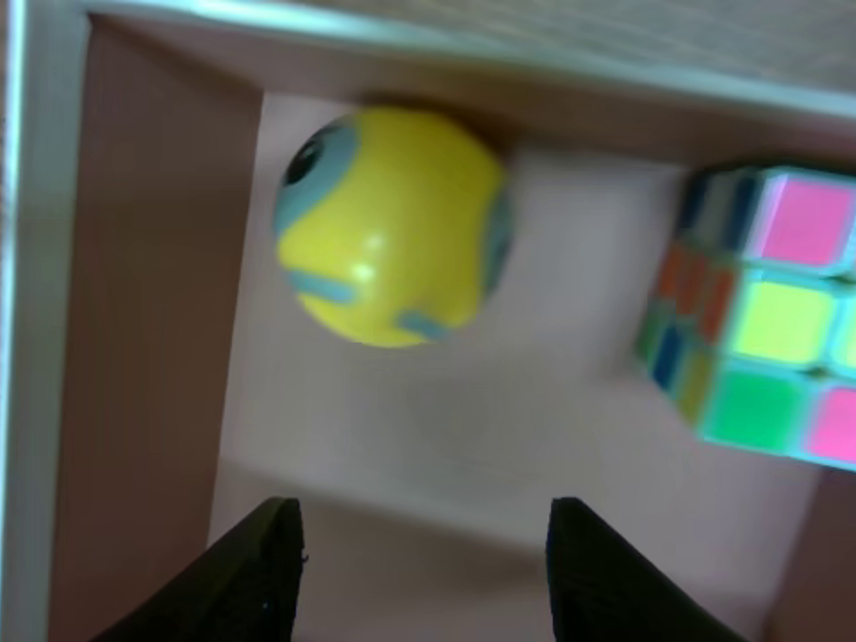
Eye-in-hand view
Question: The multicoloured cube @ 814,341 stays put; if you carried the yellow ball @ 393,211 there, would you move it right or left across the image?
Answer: Right.

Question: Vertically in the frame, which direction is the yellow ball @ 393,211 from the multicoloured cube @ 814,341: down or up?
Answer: Up.

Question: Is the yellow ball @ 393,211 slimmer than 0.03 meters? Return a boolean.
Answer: False

